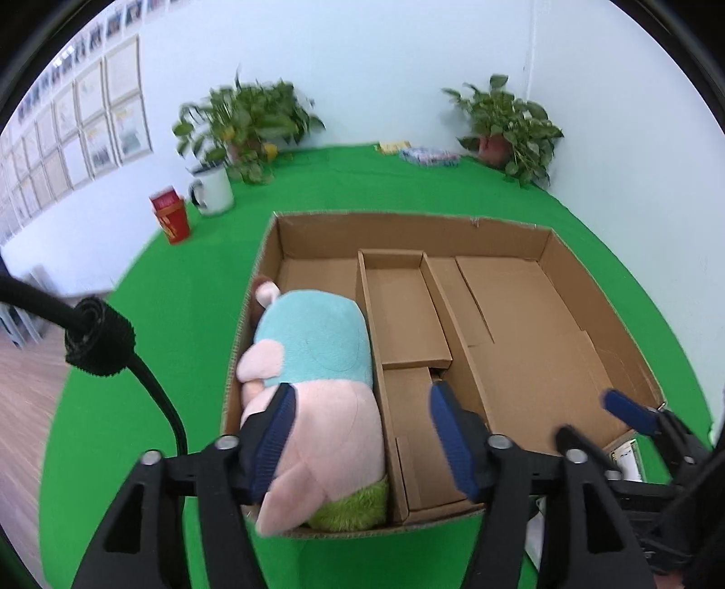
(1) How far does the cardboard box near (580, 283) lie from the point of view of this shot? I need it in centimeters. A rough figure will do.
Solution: About 34 cm.
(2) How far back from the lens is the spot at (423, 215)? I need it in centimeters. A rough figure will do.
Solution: Close to 38 cm.
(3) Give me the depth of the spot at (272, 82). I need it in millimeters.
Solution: Maybe 759 mm.
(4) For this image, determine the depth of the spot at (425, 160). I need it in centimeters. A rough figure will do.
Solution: The camera is 81 cm from the spot at (425, 160).
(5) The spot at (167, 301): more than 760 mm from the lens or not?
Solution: No.
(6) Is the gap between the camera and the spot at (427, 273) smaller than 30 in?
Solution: Yes.
